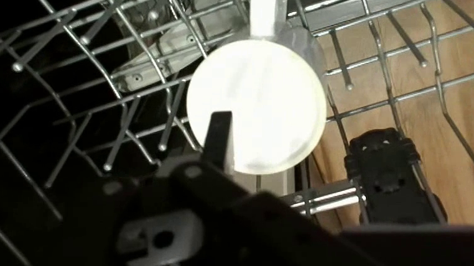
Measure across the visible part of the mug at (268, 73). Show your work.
True size ≈ 6.9 cm
Edges: (221, 45), (327, 110)
Size in the image = sqrt((327 - 221)^2 + (110 - 45)^2) = 124 px
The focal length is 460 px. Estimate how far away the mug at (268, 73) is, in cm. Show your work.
Depth = focal length * true size / size in the image = 460 * 6.9 / 124 = 25.6 cm
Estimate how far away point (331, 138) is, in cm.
111.2
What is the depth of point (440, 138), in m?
1.112
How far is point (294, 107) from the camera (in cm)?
25.5
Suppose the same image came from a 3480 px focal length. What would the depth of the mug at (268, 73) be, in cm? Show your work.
Depth = focal length * true size / size in the image = 3480 * 6.9 / 124 = 193.6 cm
